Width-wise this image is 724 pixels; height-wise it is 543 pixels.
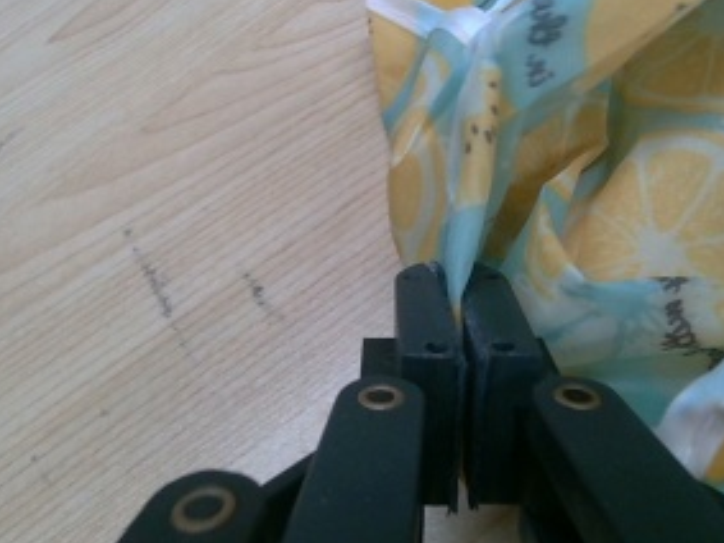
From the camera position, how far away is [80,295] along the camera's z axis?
0.145 m

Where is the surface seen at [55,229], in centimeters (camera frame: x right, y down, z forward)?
(-8.3, -1.1, 15.5)

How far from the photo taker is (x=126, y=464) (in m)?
0.126

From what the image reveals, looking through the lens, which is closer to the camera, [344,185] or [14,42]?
[344,185]

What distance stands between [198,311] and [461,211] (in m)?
0.072

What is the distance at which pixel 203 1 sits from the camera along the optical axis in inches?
6.88

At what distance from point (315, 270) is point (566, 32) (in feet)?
0.240

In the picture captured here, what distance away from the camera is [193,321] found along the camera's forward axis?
13.5 cm

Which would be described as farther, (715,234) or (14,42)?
(14,42)

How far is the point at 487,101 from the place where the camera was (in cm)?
9.4

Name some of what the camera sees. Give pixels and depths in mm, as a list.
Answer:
- bag (615, 211): 113 mm

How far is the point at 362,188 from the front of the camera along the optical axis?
0.138 m

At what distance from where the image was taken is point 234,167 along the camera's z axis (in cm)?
14.9

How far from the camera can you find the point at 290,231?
0.138m

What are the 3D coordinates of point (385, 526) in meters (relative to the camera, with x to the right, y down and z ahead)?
(0.002, 0.024, 0.052)

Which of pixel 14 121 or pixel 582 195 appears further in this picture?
pixel 14 121

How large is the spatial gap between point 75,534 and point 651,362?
12.4cm

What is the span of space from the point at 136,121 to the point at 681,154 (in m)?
0.144
